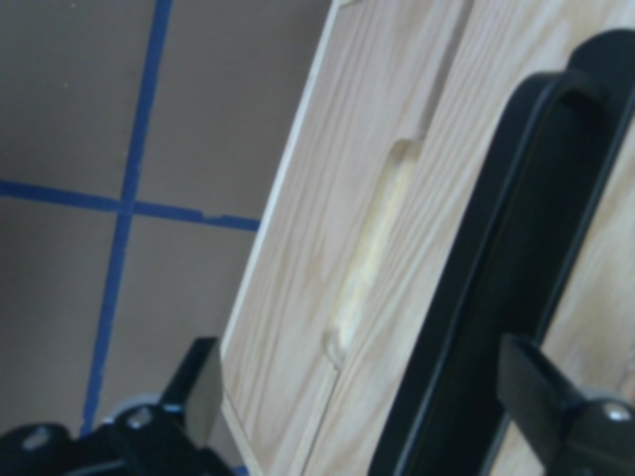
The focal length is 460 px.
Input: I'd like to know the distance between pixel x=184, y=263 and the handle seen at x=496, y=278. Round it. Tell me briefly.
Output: That's roughly 11 in.
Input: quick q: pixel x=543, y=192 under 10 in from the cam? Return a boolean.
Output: True
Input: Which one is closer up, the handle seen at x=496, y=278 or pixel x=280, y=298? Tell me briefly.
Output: The handle seen at x=496, y=278, I think.
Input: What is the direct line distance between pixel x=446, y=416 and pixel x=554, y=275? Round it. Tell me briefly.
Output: About 2 in apart.
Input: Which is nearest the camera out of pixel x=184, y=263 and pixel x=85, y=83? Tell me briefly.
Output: Pixel x=85, y=83 is closer.
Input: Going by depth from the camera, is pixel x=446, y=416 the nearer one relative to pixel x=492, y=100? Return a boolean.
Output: True
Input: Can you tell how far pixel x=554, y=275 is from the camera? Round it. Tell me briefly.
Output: It's roughly 6 in from the lens.
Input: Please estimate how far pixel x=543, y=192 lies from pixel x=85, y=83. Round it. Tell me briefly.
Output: It's about 11 in.
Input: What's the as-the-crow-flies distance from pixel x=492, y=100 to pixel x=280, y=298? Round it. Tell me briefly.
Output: Approximately 7 in.
